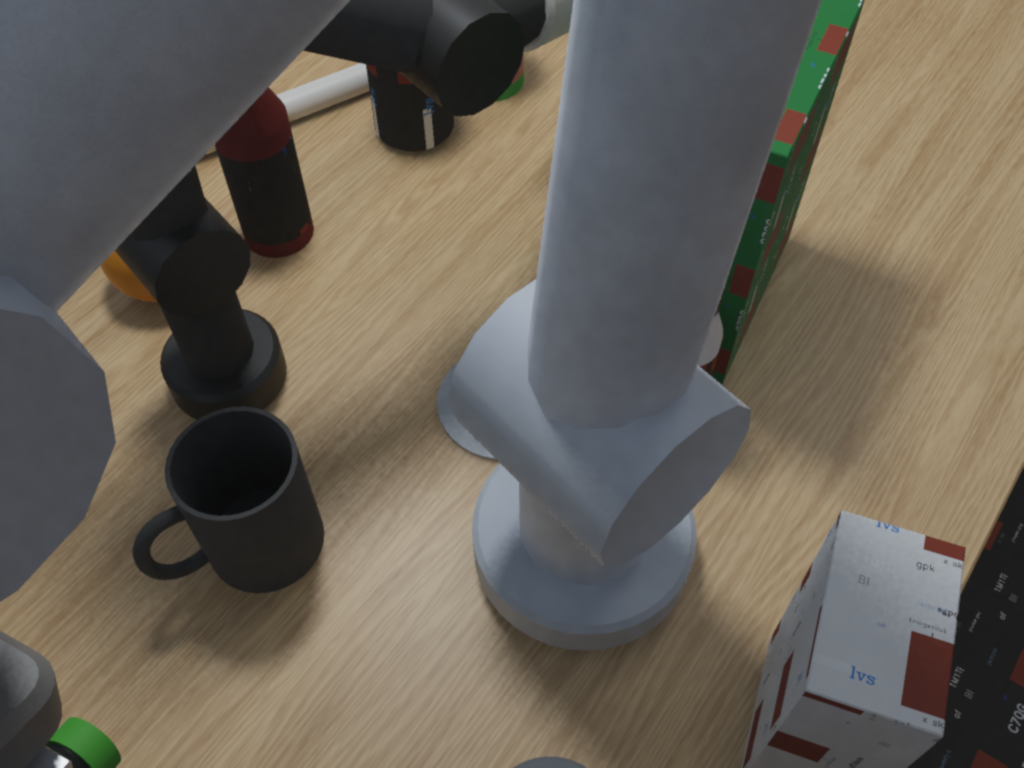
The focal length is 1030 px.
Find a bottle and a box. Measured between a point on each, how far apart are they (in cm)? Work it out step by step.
Bottle: at (266, 179), depth ≈ 75.8 cm
Box: at (861, 653), depth ≈ 46.1 cm
Difference across the image ≈ 43.2 cm
Depth difference = 75.8 − 46.1 = 29.7 cm
Straight-line distance = √(difference across the image² + depth difference²) = √(43.2² + 29.7²) = 52.4 cm
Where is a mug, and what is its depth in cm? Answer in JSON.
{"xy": [232, 482], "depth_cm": 68.1}
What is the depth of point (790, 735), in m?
0.50
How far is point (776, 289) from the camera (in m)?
0.81
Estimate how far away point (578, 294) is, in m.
0.43
